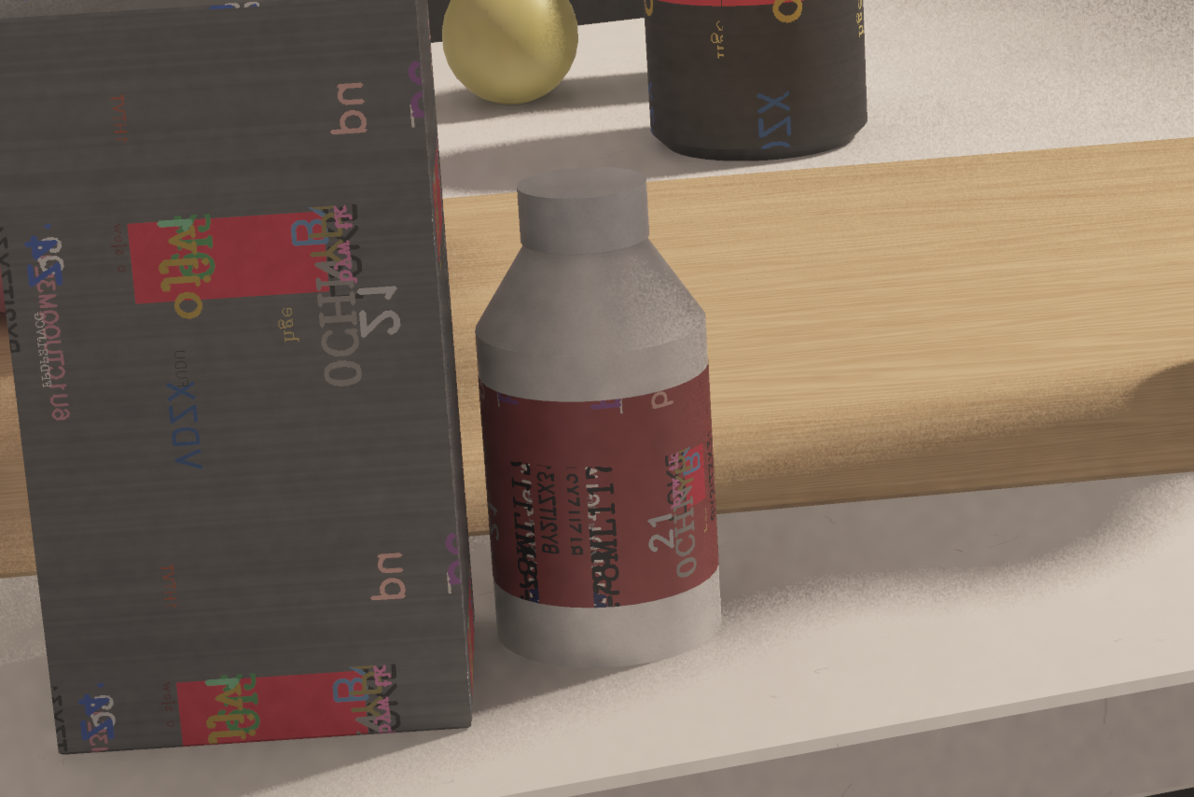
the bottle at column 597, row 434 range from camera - 29 inches
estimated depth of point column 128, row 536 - 28 inches
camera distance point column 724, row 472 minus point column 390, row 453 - 7 inches
